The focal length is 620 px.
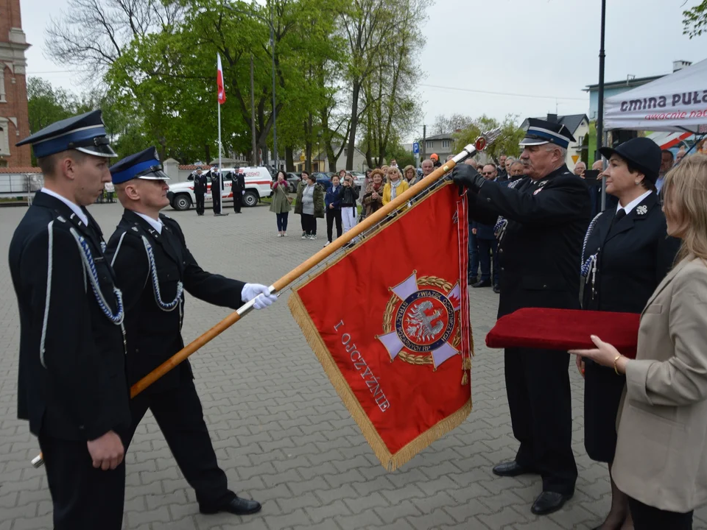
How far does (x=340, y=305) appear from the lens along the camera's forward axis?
11.2 ft

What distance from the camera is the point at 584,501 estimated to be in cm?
365

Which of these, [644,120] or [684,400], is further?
[644,120]

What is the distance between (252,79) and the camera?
35707 mm

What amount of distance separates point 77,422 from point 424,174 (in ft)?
30.7

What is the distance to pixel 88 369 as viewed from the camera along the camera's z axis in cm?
227

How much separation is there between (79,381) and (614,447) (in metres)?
2.32

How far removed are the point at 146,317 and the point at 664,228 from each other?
105 inches

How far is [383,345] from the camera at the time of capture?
3504 mm

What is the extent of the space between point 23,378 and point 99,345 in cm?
30

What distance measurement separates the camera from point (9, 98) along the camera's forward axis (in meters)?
50.9

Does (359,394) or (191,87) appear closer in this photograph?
(359,394)

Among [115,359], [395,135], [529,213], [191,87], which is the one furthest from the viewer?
[395,135]

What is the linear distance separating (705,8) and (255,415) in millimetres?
10878

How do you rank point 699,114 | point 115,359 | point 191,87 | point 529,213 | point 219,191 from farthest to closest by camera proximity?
point 191,87
point 219,191
point 699,114
point 529,213
point 115,359

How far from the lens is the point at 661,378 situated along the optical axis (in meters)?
2.10

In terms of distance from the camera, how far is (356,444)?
14.9 ft

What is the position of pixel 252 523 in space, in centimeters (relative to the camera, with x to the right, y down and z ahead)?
(-57, 145, 352)

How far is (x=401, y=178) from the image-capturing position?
12543 mm

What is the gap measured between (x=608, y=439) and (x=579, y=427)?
197 centimetres

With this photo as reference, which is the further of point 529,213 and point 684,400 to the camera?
point 529,213

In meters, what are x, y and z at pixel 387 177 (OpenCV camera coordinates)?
(0.70, -1.84, 13.02)

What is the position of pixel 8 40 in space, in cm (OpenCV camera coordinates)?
(-2738, -1786, 4985)
